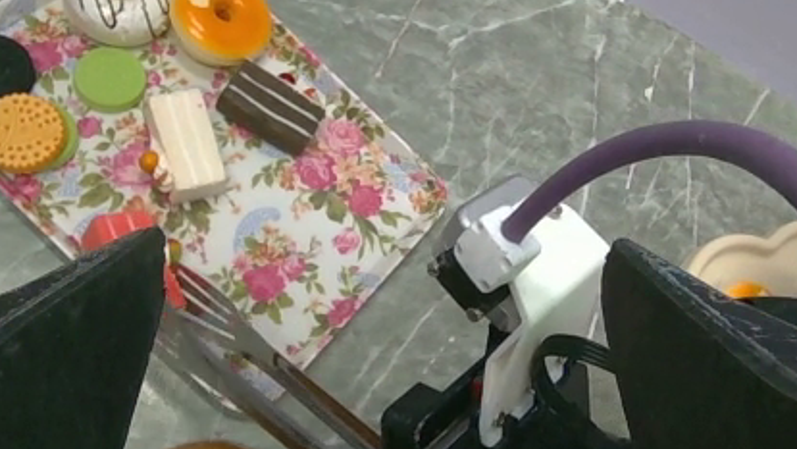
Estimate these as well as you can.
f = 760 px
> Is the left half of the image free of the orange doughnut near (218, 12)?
no
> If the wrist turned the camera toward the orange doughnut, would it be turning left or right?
left
